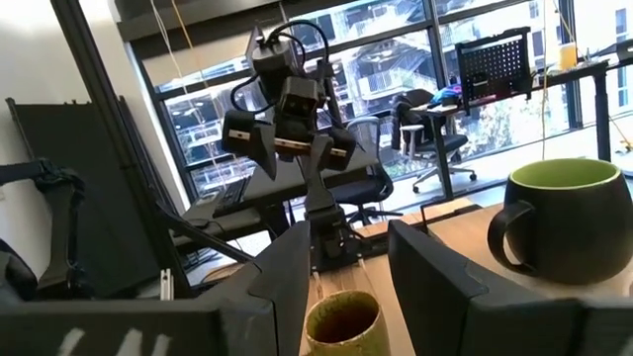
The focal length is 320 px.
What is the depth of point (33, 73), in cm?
280.2
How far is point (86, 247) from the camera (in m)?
2.653
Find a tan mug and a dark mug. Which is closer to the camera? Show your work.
Tan mug: at (346, 326), depth ≈ 45.3 cm
Dark mug: at (564, 222), depth ≈ 27.8 cm
Compare the depths: 27.8 < 45.3
Closer: dark mug
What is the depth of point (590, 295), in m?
0.292
